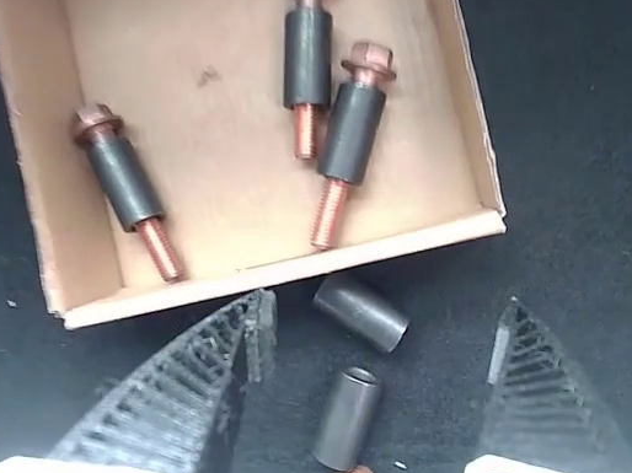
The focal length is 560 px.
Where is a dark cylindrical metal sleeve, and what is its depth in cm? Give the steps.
Position in the image: (352, 403)
Edges: (331, 467), (363, 369)
Apparent size = sqrt((363 - 331)**2 + (467 - 369)**2) = 103 px
True size ~ 3.7 cm
Distance = focal length * true size / apparent size = 560 * 3.7 / 103 = 20.1 cm
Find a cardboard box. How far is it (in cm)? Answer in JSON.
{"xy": [158, 27], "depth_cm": 23.2}
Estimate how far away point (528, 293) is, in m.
0.202
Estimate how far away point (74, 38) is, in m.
0.240
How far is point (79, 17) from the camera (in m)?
0.240
